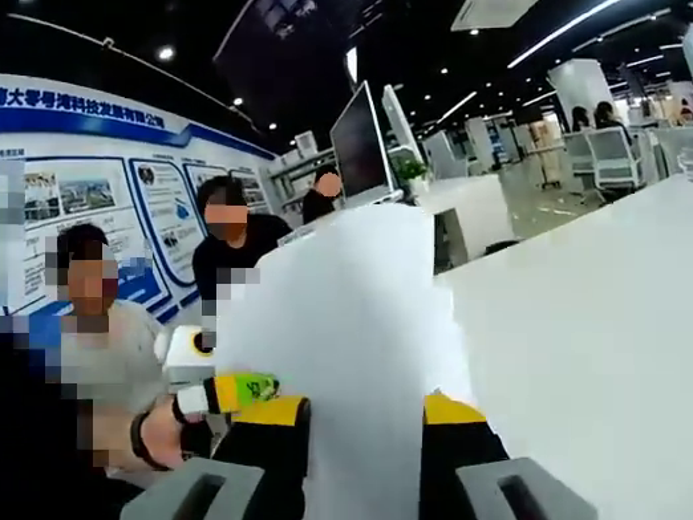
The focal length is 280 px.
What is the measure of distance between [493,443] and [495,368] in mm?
160

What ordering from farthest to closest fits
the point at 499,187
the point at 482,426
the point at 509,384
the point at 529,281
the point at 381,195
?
the point at 499,187 > the point at 381,195 > the point at 529,281 > the point at 509,384 > the point at 482,426

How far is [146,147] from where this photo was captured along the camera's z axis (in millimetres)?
1707

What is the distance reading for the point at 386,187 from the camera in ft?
1.726

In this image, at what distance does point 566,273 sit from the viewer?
270 mm

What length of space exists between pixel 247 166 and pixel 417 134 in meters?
3.143

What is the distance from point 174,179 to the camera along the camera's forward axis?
2032 mm

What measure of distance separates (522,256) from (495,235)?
1590mm

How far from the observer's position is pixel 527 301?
26.2 centimetres

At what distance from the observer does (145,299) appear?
1377 mm

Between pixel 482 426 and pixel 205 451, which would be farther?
pixel 205 451

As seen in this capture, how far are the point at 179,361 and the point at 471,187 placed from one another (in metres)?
1.851

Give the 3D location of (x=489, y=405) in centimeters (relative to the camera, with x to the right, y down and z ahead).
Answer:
(10.4, 10.6, 16.5)

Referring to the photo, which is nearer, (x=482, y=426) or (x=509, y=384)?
(x=482, y=426)

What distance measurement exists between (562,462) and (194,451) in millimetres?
299

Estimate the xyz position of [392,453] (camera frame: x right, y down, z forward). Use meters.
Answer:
(0.016, 0.071, 0.084)

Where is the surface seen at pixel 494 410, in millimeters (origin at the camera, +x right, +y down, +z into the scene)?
(105, 107, 158)

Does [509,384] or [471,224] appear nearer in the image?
[509,384]

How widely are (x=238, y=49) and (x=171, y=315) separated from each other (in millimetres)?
1596

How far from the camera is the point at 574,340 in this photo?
0.174 metres

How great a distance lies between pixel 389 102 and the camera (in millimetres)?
3005

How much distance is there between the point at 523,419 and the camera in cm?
13.7

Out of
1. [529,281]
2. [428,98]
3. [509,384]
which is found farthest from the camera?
[428,98]
